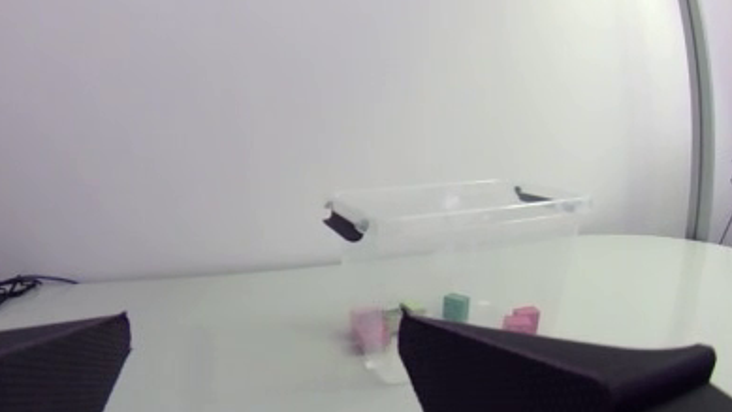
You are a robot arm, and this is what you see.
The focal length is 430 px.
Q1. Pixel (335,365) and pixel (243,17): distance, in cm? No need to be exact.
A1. Roughly 61 cm.

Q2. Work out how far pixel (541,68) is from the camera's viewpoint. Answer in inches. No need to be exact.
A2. Roughly 36 in.

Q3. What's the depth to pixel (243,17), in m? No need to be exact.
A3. Roughly 0.70 m.

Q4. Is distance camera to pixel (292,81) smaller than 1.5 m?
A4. Yes.

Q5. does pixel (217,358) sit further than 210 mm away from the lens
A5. Yes.

